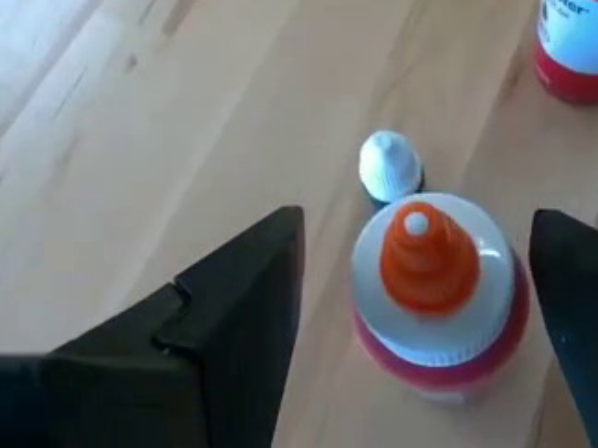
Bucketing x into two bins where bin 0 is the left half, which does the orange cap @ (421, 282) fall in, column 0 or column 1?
column 1
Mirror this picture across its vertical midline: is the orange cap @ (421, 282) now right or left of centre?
left
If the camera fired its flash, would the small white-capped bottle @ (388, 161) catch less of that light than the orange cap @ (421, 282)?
yes
